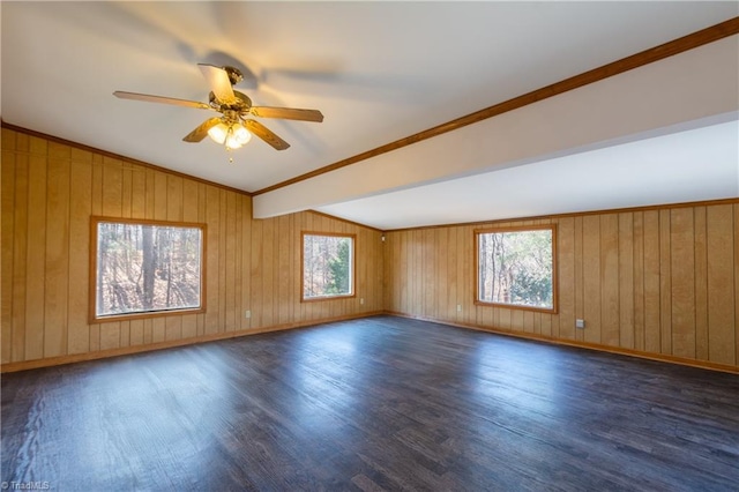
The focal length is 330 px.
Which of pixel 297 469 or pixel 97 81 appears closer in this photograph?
pixel 297 469

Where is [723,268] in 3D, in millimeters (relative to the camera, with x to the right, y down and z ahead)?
(4390, 279, 4066)

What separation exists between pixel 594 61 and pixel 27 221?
597 cm

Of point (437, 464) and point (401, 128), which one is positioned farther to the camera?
point (401, 128)

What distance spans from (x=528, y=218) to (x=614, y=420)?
3.65 meters

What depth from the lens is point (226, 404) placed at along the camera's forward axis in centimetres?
302

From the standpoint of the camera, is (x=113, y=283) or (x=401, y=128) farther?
(x=113, y=283)

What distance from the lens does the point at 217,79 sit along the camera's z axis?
201 cm

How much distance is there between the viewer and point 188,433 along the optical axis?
252 cm

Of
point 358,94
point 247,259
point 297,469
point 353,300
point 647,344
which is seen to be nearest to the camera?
point 297,469

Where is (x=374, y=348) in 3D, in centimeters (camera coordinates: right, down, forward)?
(8, 155, 497)

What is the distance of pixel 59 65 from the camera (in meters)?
2.53

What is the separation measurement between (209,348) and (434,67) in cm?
477

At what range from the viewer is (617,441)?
242 centimetres

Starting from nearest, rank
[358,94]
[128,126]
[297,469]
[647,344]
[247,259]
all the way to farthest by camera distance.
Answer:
1. [297,469]
2. [358,94]
3. [128,126]
4. [647,344]
5. [247,259]

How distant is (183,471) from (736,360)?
5878 millimetres

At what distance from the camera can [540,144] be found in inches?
90.1

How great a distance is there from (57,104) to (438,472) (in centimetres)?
467

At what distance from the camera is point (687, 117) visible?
5.72ft

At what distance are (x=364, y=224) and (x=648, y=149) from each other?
5545 millimetres

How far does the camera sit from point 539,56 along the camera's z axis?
1.98 m

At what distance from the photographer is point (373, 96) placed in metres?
2.59

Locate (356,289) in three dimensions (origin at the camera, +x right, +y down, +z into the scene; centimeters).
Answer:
(-31, 101, 765)
